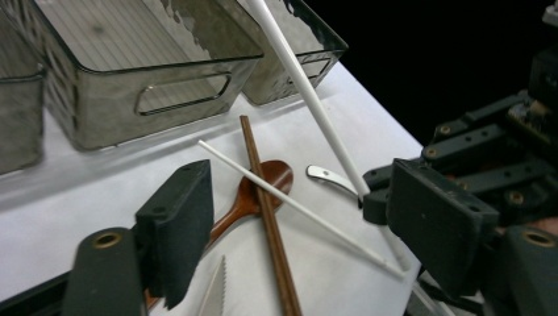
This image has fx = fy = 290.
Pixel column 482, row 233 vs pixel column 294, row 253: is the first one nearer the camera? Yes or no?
Yes
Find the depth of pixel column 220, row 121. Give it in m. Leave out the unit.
0.290
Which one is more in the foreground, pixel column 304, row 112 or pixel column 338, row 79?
pixel column 304, row 112
